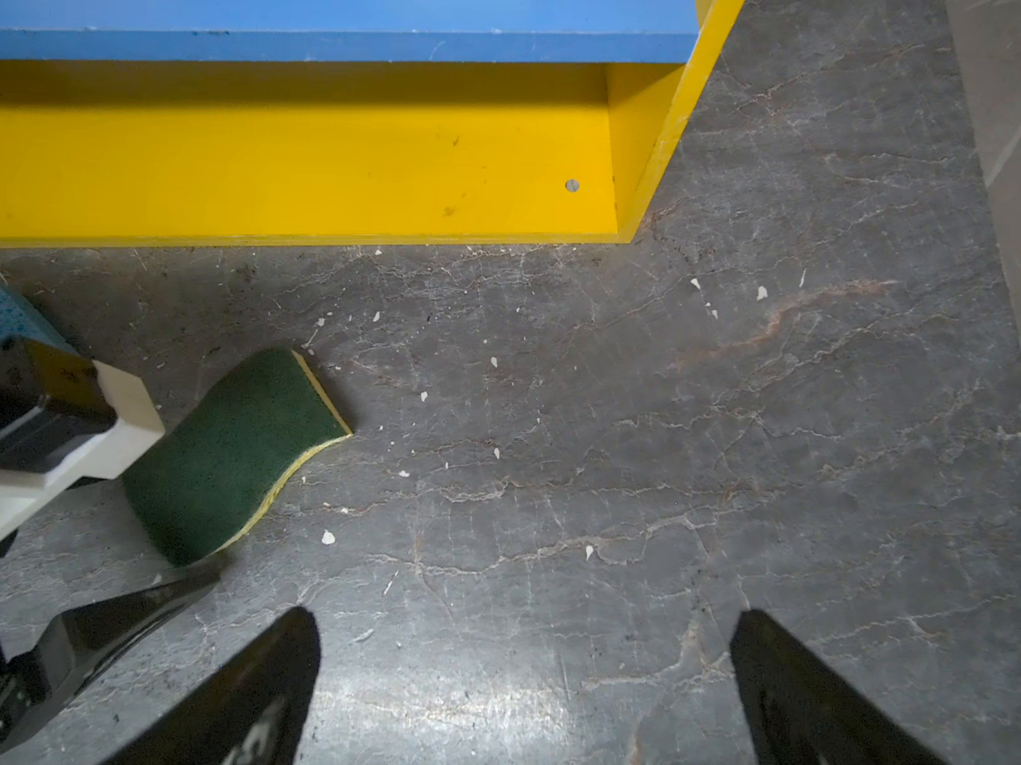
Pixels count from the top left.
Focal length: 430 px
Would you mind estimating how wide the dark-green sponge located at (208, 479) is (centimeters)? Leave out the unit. 7.5
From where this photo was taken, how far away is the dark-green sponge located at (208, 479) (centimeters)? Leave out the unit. 25.2
